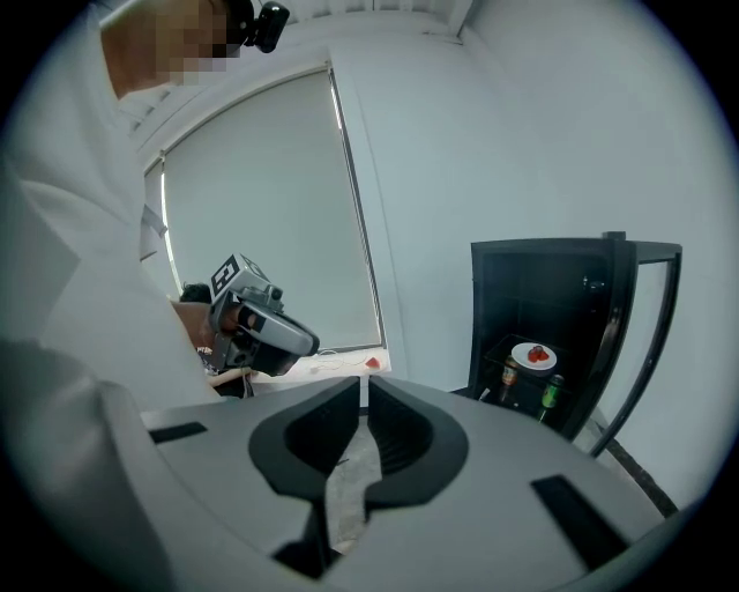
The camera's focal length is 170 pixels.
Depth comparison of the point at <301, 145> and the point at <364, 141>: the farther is the point at <301, 145>.
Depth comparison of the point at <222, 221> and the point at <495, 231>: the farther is the point at <222, 221>.
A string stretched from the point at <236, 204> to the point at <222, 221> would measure 16.7 cm.
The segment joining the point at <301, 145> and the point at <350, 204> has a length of 51.1 cm.
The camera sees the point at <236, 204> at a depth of 93.0 cm.
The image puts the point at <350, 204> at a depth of 93.0 cm.
